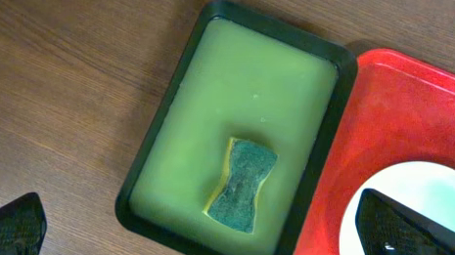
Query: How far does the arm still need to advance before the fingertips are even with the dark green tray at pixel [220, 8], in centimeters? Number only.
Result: 31.4
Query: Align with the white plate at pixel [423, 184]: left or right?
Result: right
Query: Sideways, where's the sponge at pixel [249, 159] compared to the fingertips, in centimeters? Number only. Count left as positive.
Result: -5.0
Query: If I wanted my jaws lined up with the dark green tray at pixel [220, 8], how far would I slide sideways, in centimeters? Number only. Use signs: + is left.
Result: -2.0
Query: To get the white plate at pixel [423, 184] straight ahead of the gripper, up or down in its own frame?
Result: down
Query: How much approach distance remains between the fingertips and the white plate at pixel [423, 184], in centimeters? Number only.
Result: 21.3
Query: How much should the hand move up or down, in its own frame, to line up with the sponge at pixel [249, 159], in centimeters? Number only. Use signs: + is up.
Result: -14.4
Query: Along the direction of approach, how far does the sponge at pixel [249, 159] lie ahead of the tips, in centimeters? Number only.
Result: 21.3
